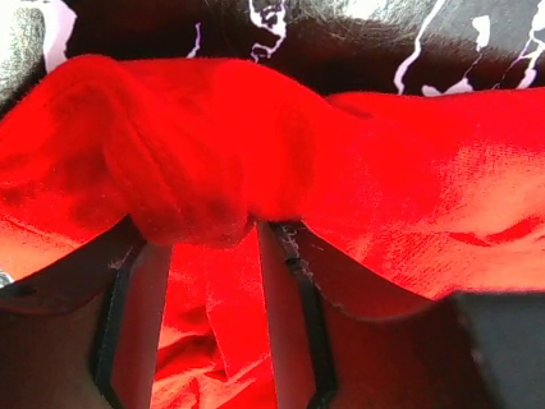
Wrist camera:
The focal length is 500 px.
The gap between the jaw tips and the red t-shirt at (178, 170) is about 4.2 cm.
